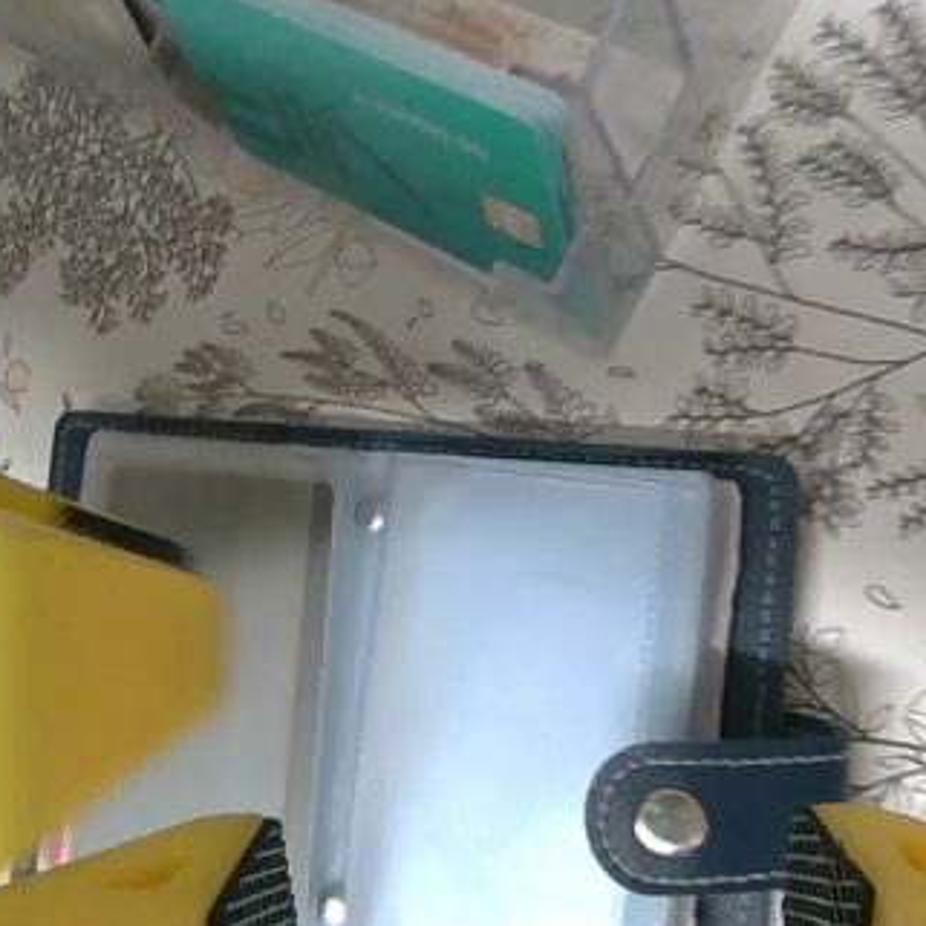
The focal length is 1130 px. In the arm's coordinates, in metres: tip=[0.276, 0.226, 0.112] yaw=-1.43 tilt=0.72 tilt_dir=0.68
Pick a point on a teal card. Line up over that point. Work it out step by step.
Teal card: at (376, 145)
Spot straight below the gripper: (747, 754)
Offset right in the picture ≈ -0.056 m
Offset up in the picture ≈ 0.098 m
Picture right, in the arm's axes = (cos(yaw), sin(yaw)) = (cos(-1.43), sin(-1.43)) = (0.140, -0.990)
Picture up, in the arm's axes = (-sin(yaw), cos(yaw)) = (0.990, 0.140)
Move = offset right × picture right + offset up × picture up = -0.056 × (0.140, -0.990) + 0.098 × (0.990, 0.140) = (0.089, 0.069) m
Goal = tip + move = (0.276, 0.226) + (0.089, 0.069) = (0.365, 0.295) m
Length of the move = √(0.089² + 0.069²) = 0.113 m
Lined up before the move (within 0.02 m)? 0.113 ≥ 0.02, so no
